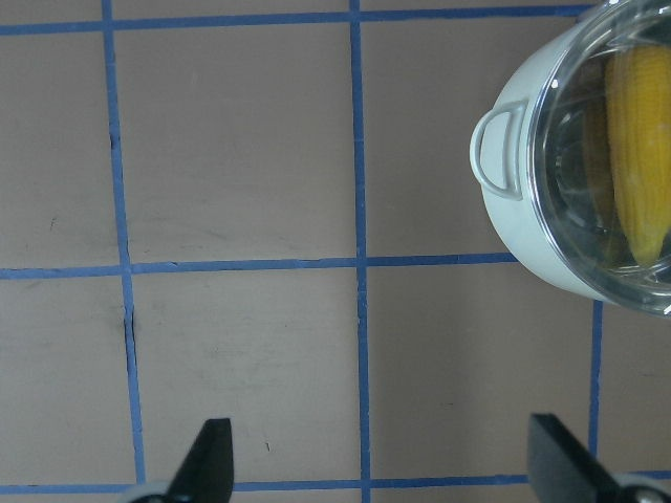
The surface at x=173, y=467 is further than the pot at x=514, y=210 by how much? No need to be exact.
about 12 cm
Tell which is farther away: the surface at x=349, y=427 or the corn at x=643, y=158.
the surface at x=349, y=427
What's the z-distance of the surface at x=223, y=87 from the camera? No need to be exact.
about 47 cm
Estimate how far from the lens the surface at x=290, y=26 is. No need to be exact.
about 47 cm
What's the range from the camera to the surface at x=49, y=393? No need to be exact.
about 51 cm
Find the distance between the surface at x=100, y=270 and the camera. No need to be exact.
about 49 cm
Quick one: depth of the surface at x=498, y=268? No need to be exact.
about 49 cm
